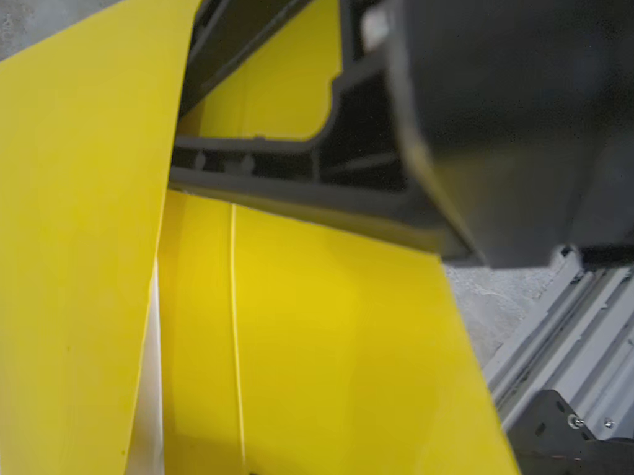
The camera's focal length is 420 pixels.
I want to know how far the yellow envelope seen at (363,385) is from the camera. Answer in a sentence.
The camera is separated from the yellow envelope seen at (363,385) by 9.6 cm.
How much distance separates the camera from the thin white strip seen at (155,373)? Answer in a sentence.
The photo places the thin white strip seen at (155,373) at a depth of 10.3 cm.
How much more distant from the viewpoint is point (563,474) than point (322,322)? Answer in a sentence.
From the camera, point (563,474) is more distant than point (322,322) by 28.0 cm.
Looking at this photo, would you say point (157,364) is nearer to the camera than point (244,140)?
no
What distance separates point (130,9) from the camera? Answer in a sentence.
The camera sees point (130,9) at a depth of 11.2 cm.
